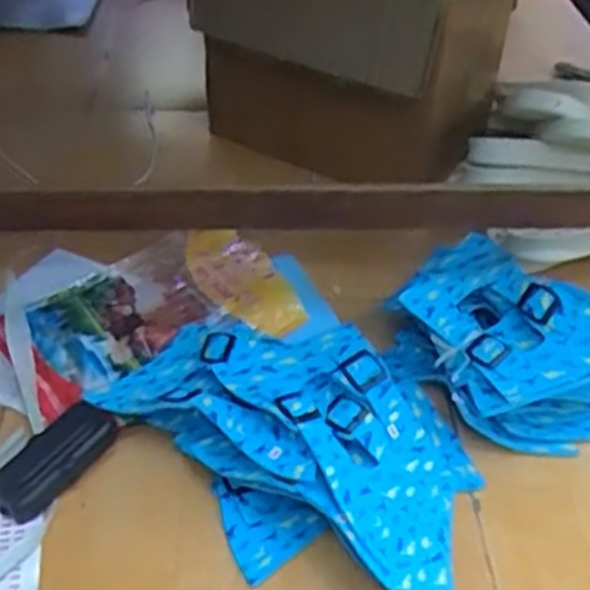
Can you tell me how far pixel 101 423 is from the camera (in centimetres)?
70.9

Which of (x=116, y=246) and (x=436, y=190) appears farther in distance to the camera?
(x=116, y=246)

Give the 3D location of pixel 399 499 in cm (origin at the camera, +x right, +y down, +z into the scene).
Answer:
(8.1, 15.8, 66.1)

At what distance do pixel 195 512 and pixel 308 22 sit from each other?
1.897 ft

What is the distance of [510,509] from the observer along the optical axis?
70.6 centimetres

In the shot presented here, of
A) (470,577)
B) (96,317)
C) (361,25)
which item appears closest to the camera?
(470,577)

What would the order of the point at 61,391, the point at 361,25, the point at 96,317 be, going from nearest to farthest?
the point at 61,391
the point at 96,317
the point at 361,25

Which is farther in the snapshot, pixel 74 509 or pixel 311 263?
pixel 311 263

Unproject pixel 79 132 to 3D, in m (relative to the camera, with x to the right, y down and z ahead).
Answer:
(-0.305, -0.229, 1.208)

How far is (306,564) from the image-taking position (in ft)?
2.144

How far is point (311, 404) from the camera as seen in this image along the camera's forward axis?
69.7 cm

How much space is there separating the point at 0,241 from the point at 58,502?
0.977 feet

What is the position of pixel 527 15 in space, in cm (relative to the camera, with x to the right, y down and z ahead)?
(39.4, -47.4, 148.0)

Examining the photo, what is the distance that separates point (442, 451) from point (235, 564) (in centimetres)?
20.6

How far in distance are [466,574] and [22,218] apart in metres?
0.451

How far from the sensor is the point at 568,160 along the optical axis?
36.65 inches

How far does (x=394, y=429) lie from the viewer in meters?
0.690

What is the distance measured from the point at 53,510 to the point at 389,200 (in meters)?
0.365

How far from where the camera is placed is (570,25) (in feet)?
4.855

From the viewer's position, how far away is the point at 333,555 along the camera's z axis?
66.0 centimetres

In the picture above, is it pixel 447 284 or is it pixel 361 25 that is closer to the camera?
pixel 447 284

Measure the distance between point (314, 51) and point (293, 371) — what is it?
0.445 metres

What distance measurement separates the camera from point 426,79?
3.110 feet
